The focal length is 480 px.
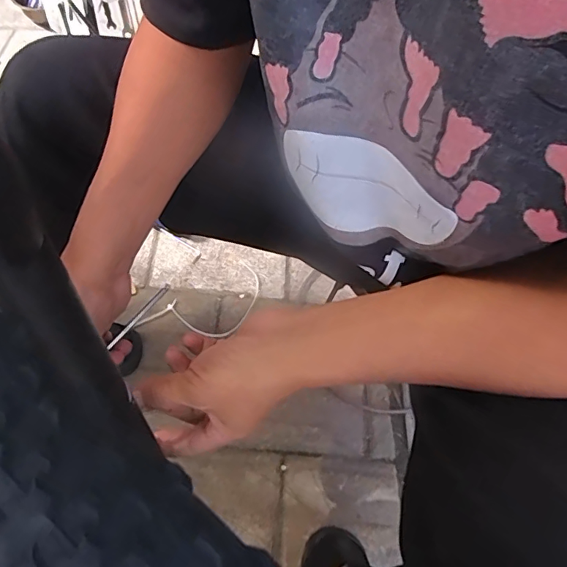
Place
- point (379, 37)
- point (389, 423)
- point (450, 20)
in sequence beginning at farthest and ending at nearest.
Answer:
1. point (389, 423)
2. point (379, 37)
3. point (450, 20)

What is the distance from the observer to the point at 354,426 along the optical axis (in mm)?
804

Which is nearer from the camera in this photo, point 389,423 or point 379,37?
point 379,37

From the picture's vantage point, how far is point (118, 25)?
950 millimetres

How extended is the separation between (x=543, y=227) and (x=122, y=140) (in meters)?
0.307

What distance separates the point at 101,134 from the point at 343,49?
0.262 metres

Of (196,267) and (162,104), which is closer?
(162,104)

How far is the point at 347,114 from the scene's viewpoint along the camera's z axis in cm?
29.8

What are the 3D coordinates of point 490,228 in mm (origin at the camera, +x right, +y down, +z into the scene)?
(110, -32, 270)

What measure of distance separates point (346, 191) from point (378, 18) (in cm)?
12.2

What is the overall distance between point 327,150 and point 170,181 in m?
0.161

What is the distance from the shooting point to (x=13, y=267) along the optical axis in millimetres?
217

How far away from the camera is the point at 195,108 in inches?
15.00

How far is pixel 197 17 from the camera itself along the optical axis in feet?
1.114

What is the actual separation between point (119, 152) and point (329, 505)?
0.581 metres

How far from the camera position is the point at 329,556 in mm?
632

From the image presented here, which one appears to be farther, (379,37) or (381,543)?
(381,543)

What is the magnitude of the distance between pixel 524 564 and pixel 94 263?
1.101 feet

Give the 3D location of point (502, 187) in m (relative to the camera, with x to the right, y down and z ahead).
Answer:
(0.106, -0.049, 0.245)

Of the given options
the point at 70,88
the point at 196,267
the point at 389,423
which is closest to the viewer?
the point at 70,88

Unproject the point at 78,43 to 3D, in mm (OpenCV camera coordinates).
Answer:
(-195, -228, 420)

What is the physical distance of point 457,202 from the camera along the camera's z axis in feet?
0.894

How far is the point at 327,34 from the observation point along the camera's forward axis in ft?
0.860
